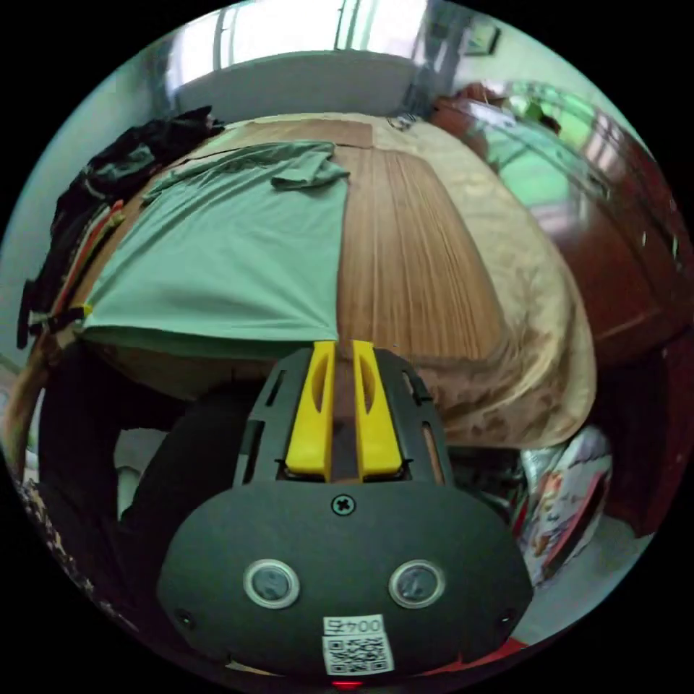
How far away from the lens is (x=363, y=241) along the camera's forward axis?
0.27m

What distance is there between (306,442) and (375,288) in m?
0.21

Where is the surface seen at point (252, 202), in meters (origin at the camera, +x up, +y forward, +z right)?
(0.280, 0.294, -0.178)

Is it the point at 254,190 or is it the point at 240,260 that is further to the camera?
the point at 254,190

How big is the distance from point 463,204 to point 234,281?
1.631 ft

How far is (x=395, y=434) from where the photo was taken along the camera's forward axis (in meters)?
0.07

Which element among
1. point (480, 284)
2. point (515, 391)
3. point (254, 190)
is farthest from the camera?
point (254, 190)

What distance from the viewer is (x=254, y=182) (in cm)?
32.1

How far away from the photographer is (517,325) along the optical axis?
0.733 feet

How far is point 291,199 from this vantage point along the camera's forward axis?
30.2 cm

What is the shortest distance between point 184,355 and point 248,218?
245 millimetres

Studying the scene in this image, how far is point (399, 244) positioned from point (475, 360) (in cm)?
19.5

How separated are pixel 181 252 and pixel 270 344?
0.25 meters

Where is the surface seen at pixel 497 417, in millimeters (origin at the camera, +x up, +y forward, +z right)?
(-88, 216, 200)

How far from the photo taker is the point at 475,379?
0.694 ft

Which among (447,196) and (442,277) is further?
(447,196)

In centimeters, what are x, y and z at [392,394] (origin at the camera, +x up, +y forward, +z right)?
(-1.8, 8.3, 1.9)

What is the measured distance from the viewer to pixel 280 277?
233 millimetres

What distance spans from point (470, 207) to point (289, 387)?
1.714ft

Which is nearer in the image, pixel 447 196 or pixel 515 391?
pixel 515 391

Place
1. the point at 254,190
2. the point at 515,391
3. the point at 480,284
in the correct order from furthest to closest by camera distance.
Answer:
the point at 254,190, the point at 480,284, the point at 515,391

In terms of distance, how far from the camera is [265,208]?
0.29 m

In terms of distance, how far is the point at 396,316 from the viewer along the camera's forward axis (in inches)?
8.67
